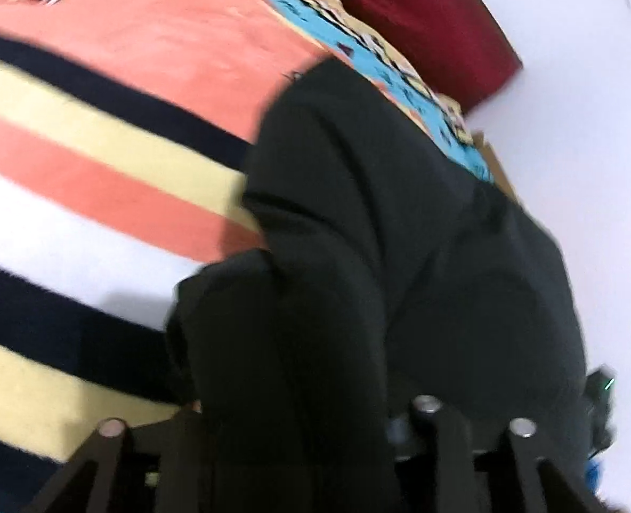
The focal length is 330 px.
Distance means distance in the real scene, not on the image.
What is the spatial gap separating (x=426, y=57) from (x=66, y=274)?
1.537 metres

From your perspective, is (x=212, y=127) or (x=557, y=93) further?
(x=557, y=93)

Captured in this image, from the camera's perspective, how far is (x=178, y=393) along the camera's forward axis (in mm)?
143

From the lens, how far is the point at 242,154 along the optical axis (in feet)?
0.817

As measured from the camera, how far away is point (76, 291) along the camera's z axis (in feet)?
0.416

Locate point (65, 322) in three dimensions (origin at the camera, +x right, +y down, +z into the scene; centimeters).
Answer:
(-11.7, 3.1, 11.7)

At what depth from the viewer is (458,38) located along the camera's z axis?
3.677ft

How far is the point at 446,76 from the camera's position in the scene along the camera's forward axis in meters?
1.283

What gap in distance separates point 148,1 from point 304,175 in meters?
0.345

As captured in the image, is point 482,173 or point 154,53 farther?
point 482,173

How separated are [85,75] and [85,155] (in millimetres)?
81

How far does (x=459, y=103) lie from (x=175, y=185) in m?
1.636

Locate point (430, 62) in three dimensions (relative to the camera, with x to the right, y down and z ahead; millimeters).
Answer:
(525, -884, 1226)

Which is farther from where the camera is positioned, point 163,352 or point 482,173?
point 482,173

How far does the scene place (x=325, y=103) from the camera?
157 millimetres

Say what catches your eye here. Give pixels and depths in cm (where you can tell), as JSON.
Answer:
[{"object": "striped blanket", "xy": [53, 138], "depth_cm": 13.9}, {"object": "black garment", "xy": [373, 218]}]

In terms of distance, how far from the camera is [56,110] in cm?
14.5

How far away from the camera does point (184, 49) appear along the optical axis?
259 millimetres
